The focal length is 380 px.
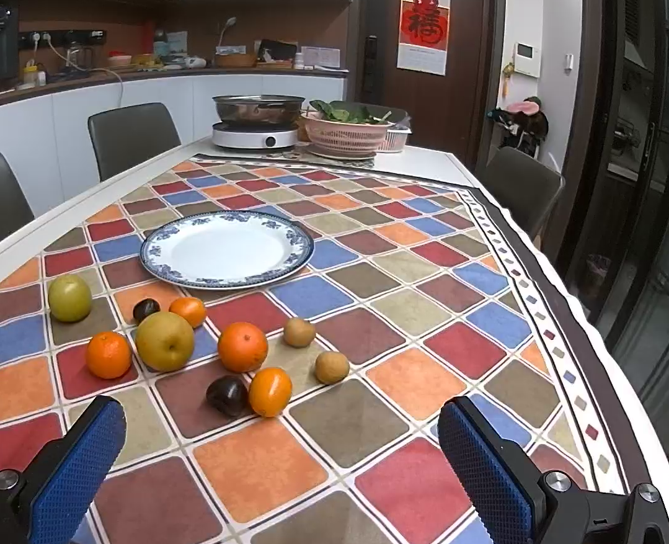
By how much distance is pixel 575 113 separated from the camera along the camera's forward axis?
159.8cm

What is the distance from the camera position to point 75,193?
117.4 centimetres

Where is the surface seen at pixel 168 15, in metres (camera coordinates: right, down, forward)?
(-1.048, -1.766, 1.981)

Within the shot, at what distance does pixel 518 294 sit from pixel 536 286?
0.165 feet

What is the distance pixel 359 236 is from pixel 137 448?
0.420 metres

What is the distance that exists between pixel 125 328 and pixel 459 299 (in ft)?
1.200

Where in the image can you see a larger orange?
[242, 347]

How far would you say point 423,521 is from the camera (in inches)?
7.83

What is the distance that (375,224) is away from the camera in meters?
0.608

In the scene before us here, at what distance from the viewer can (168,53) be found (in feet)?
6.888

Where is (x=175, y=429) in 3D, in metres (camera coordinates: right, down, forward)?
(-0.110, 0.112, 0.237)

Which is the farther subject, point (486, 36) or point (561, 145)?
point (486, 36)

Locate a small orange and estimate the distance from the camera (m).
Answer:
(270,390), 0.253 m

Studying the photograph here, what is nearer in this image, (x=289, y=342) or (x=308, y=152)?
(x=289, y=342)

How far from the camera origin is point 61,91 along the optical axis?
3.218 ft

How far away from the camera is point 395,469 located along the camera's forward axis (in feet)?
0.766

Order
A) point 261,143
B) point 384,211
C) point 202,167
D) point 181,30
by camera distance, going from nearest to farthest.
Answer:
point 384,211, point 202,167, point 261,143, point 181,30

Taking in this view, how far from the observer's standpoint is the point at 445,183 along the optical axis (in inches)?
35.70

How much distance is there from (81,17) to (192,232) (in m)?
1.842
